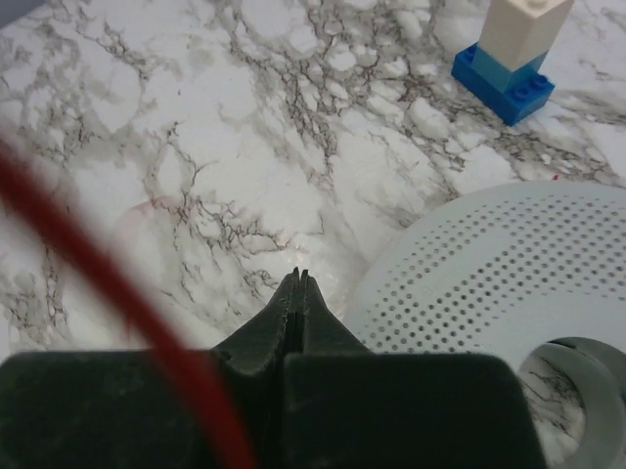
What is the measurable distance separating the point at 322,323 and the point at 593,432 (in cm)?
17.7

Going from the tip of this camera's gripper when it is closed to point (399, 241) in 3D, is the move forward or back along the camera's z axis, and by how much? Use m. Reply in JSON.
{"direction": "forward", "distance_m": 0.028}

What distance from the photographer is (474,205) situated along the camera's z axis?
0.589 ft

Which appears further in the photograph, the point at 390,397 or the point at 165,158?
the point at 165,158

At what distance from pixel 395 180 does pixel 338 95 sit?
0.089 m

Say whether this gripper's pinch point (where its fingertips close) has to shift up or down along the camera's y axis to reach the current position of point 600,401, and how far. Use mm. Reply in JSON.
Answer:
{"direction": "down", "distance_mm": 59}

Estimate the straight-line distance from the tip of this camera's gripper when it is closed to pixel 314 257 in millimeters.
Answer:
103

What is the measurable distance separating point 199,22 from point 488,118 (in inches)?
10.78

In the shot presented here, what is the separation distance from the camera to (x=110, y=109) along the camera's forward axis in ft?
1.079

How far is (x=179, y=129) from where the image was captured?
0.309 meters

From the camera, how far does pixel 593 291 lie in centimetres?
15.9

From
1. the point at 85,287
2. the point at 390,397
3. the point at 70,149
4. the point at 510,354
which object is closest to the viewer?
the point at 390,397

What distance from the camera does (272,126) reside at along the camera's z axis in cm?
29.8

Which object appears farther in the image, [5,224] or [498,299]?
[5,224]

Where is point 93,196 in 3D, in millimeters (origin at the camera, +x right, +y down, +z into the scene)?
(-172, -31, 295)

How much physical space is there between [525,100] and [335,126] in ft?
0.431

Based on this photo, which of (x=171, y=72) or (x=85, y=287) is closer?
(x=85, y=287)

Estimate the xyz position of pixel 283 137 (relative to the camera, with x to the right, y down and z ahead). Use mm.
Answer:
(-25, -76, 293)

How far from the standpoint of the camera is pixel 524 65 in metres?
0.242

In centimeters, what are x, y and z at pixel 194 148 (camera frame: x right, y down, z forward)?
(-9.5, -6.9, 30.0)

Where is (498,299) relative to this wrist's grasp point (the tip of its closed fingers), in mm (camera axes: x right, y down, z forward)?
(84, 7, 13)

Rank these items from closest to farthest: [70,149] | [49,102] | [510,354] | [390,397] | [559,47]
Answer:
[390,397] < [510,354] < [559,47] < [70,149] < [49,102]

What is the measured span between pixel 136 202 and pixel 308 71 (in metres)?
0.172

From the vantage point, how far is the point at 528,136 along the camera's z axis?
0.870 ft

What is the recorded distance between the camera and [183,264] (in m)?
0.262

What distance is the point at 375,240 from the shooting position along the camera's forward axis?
250 mm

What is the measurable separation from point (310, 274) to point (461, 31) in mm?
236
